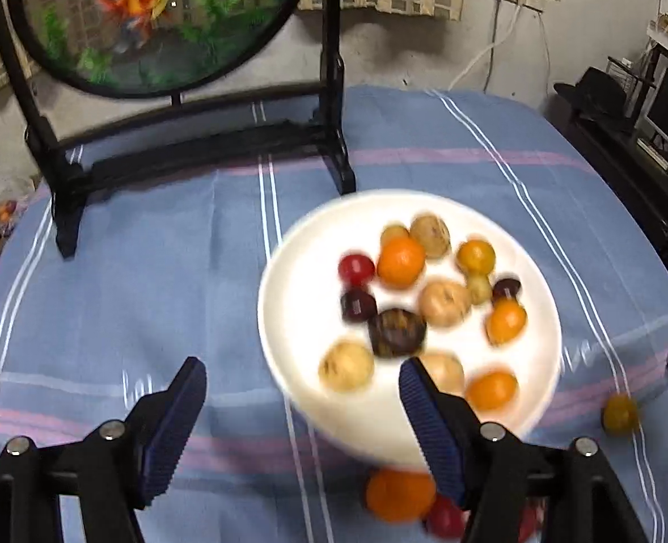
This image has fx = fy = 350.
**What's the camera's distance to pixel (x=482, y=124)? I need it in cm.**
47.7 cm

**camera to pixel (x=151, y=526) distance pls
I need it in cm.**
17.0 cm

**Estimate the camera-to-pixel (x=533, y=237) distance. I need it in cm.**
34.6 cm

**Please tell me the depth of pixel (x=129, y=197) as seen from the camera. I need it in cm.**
37.0 cm

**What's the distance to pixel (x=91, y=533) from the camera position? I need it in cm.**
3.7 cm

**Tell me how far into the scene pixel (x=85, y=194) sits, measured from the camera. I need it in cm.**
34.8 cm

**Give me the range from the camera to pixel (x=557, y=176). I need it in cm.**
41.4 cm

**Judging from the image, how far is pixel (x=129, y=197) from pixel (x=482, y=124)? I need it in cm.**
51.8 cm

